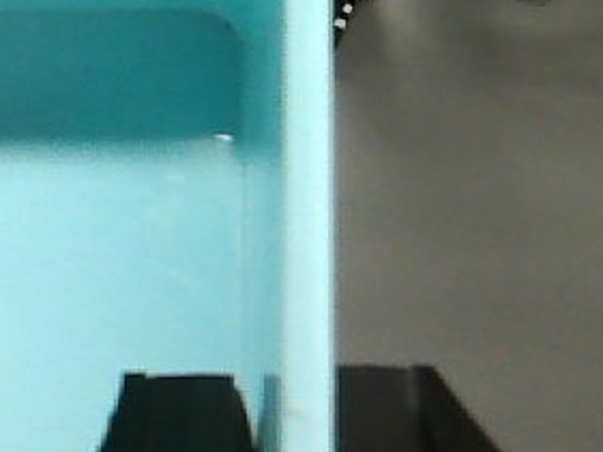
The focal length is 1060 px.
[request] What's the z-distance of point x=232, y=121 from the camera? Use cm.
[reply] 24.5 cm
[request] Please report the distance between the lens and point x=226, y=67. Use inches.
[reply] 9.7 in
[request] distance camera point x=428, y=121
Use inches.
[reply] 61.3 in
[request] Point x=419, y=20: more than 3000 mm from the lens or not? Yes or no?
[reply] no
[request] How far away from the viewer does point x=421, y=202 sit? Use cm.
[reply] 148.3 cm
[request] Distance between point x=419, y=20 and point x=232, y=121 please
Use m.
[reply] 1.457 m
